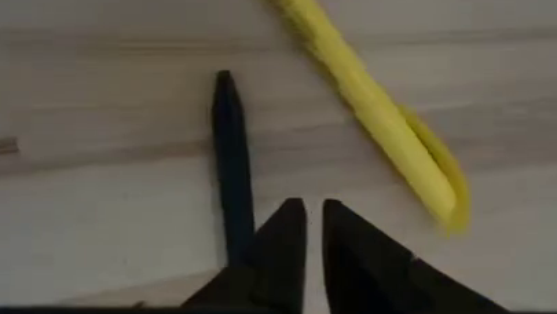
Question: Distance between the black pen at 233,161 and pixel 187,295 please
Answer: 5.1 centimeters or so.

Question: From this vantage point, how far off is the yellow pen at 351,76?
Answer: Somewhere near 13.4 centimeters.

Question: nearer the camera? pixel 116,103 or pixel 187,295
Answer: That would be pixel 116,103.

Question: how far is it pixel 238,117 to the yellow pen at 351,76
Answer: Around 3.6 centimeters, point to point.

Question: Tell me the distance from the camera to the black pen at 233,161.
Answer: Roughly 13.6 centimeters.

Question: Give me the direct distance from pixel 228,77 to pixel 260,72.
Answer: Roughly 1.0 centimeters.

